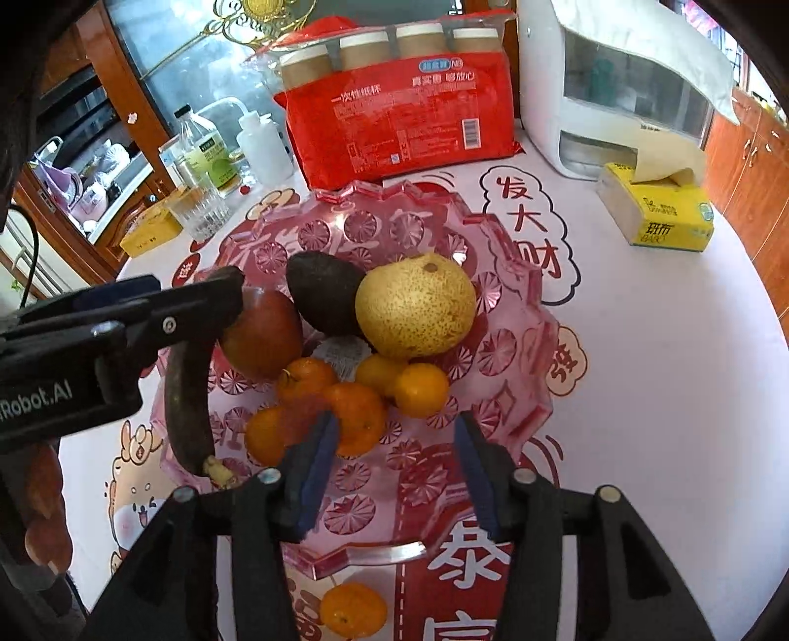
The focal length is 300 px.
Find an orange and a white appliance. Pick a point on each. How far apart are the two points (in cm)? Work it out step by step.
Orange: pixel (423, 386), depth ≈ 16.2 cm
White appliance: pixel (579, 116), depth ≈ 20.9 cm
Gap in the image plane ≈ 32.0 cm
Depth gap = 20.9 − 16.2 = 4.7 cm
Total distance = √(gap in the image plane² + depth gap²) = √(32.0² + 4.7²) = 32.3 cm
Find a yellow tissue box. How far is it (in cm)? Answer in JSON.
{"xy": [157, 226], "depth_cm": 39.0}
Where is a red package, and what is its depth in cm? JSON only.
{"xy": [395, 116], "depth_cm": 27.2}
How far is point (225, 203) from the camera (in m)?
0.379
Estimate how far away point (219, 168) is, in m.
0.393
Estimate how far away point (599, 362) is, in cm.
19.2
